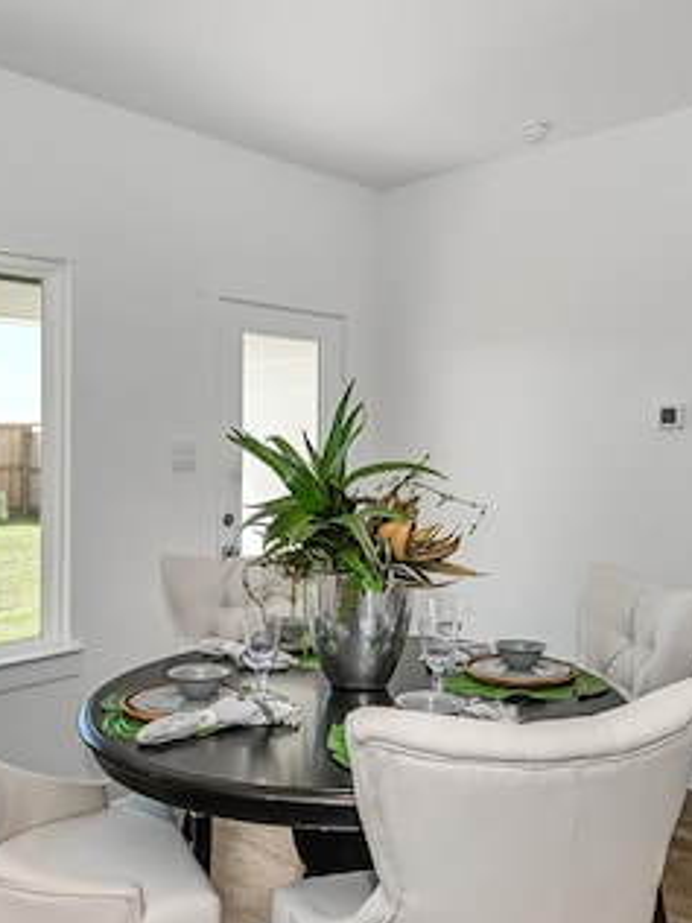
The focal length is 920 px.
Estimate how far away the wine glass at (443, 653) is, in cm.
220.9
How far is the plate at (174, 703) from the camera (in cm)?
205.7
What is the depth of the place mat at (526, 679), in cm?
227.5
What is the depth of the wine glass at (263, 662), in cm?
215.6
